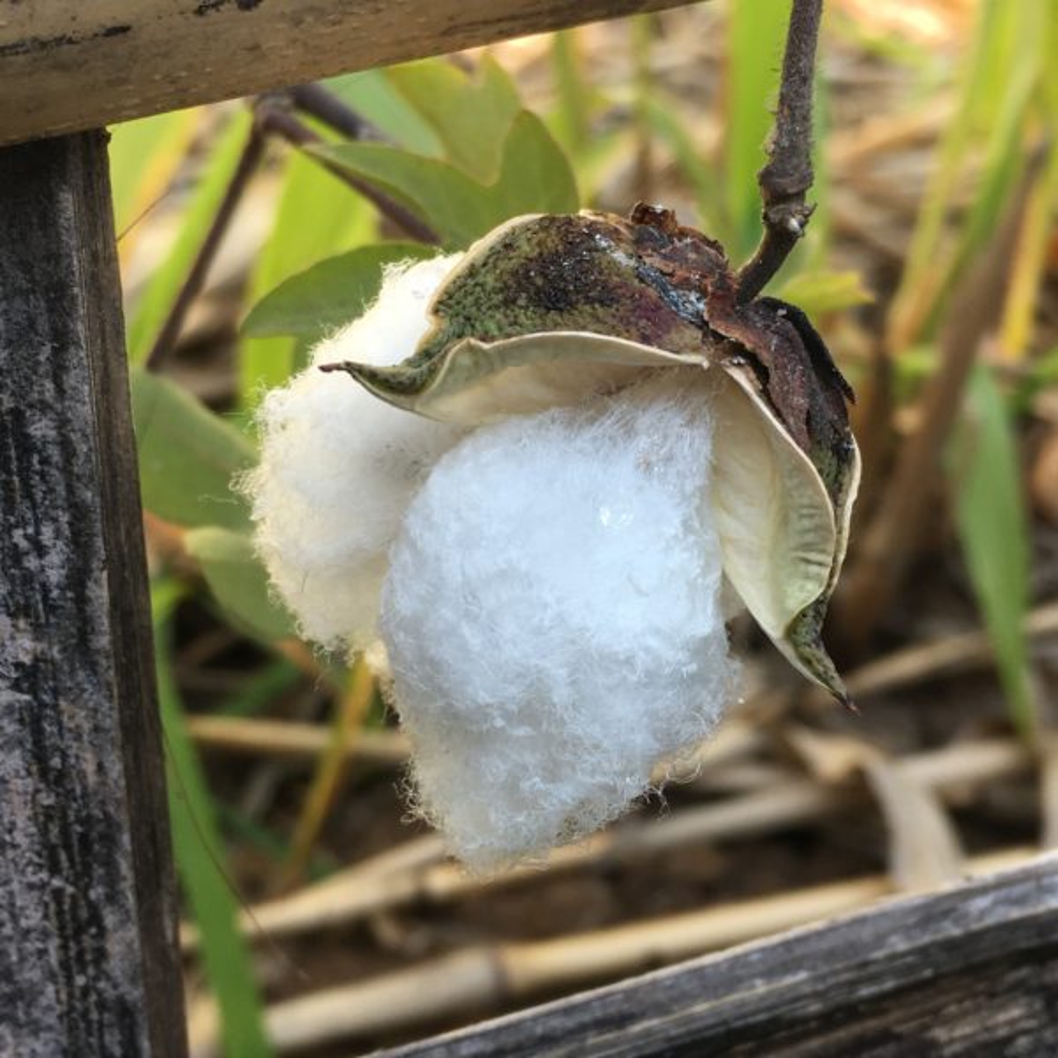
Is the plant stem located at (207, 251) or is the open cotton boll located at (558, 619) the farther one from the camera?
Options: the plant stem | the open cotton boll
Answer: the plant stem
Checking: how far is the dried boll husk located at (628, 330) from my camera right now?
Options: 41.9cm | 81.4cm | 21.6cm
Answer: 21.6cm
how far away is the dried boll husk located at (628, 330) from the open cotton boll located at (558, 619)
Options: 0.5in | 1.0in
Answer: 1.0in
